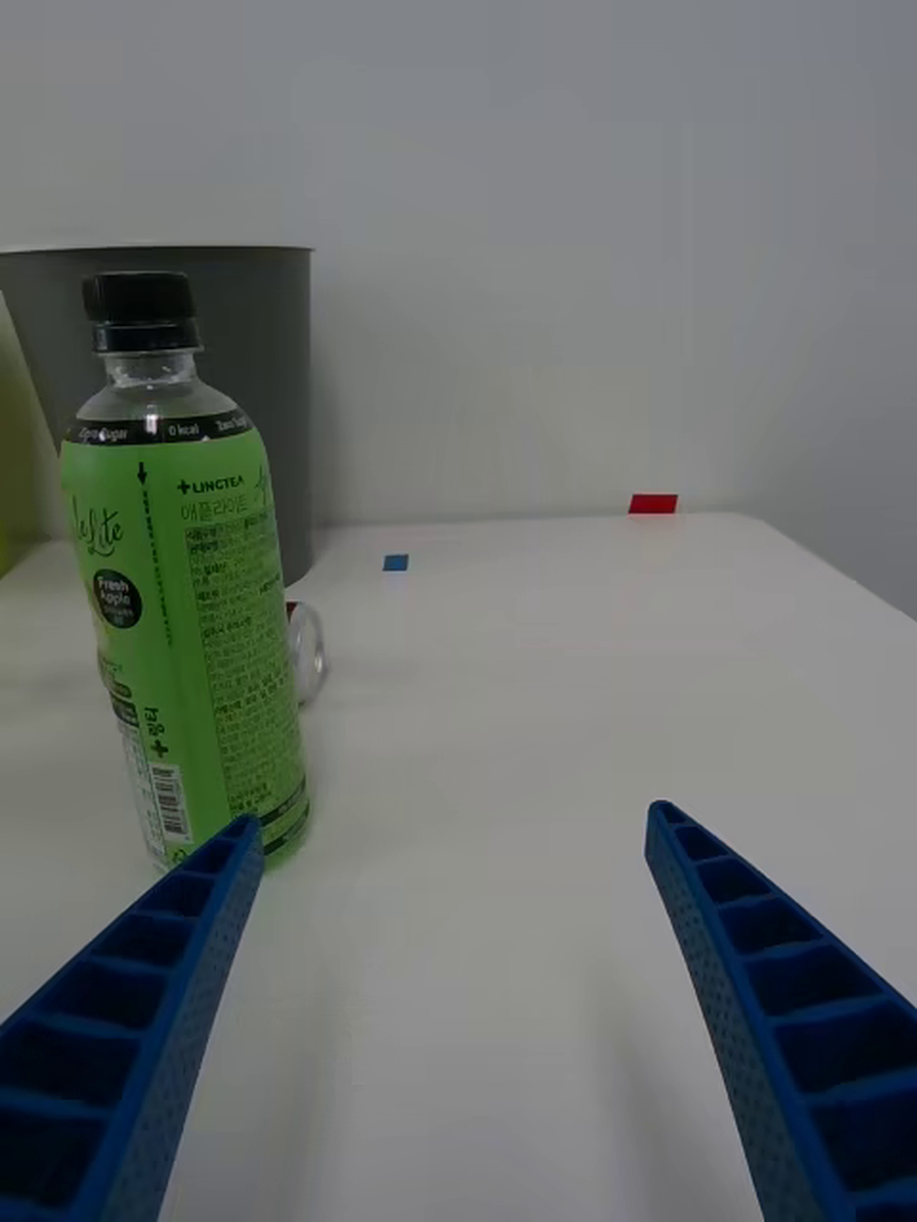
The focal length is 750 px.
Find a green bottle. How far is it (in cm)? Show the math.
Location: (184, 631)
Opposite edges: (84, 584), (279, 544)
Size in the image = sqrt((279 - 84)^2 + (584 - 544)^2) = 199 px
Physical size ≈ 6.1 cm
Distance = focal length * physical size / size in the image = 750 * 6.1 / 199 = 23.0 cm
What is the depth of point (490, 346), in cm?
62.9
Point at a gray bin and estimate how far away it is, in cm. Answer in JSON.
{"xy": [249, 380], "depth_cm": 47.0}
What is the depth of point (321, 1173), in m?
0.187
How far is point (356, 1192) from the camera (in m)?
0.182
